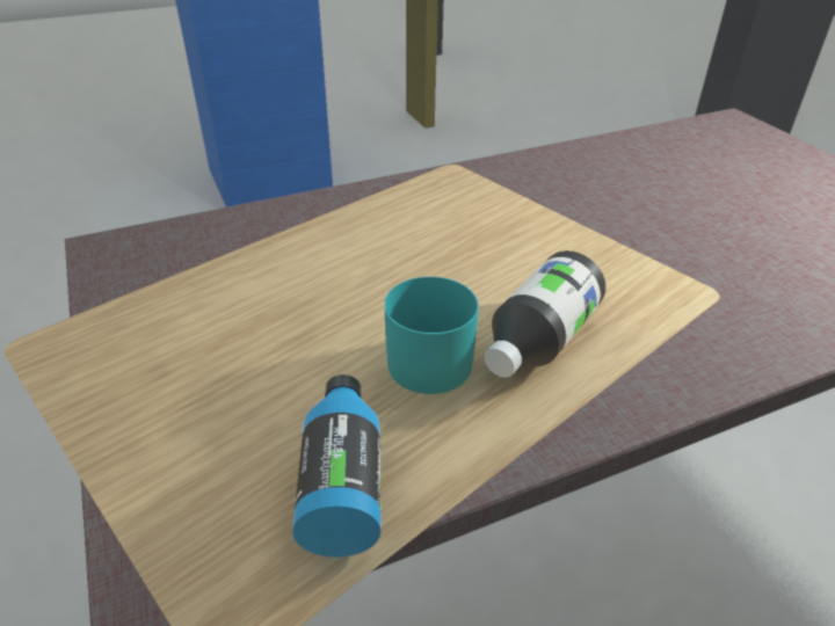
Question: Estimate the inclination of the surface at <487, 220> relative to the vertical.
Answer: 90 degrees.

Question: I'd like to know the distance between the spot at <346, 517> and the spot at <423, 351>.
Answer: 169 mm.

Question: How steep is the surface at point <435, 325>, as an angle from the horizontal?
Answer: 88 degrees.

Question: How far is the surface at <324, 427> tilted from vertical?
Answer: 70 degrees.

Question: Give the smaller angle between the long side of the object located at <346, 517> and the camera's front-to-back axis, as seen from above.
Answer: 4 degrees.

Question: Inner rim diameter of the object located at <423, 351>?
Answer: 80 mm.

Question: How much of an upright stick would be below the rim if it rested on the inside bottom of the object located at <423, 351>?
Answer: 66 mm.

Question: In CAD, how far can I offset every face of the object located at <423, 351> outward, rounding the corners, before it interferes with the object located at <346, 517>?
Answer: 44 mm.

